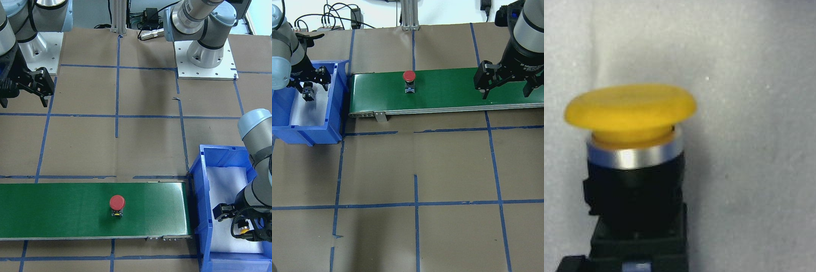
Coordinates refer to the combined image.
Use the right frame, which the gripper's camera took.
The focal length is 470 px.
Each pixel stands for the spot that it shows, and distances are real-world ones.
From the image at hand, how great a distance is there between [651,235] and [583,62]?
2.56 inches

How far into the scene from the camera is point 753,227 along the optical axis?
0.569 ft

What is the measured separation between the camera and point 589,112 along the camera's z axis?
12.9 centimetres

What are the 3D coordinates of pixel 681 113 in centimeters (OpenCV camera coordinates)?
(0.1, -0.6, 13.2)

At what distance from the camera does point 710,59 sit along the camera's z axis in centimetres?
16.2

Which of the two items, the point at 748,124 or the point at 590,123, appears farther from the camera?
the point at 748,124

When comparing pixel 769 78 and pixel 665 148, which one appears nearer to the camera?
pixel 665 148

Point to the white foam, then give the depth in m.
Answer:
(809, 111), 0.165 m

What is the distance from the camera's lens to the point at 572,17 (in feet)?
0.53

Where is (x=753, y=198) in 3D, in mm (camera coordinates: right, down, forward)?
(27, 22, 171)

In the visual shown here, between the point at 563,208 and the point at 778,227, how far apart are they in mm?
78

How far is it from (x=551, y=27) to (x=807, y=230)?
0.12 metres

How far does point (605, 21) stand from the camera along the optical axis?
0.16 m

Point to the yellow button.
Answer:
[631, 160]

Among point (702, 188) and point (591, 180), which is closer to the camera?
point (591, 180)

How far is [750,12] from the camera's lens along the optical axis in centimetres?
15.9

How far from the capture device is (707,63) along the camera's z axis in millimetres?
162

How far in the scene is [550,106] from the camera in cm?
16.6

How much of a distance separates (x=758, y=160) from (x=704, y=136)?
0.070ft
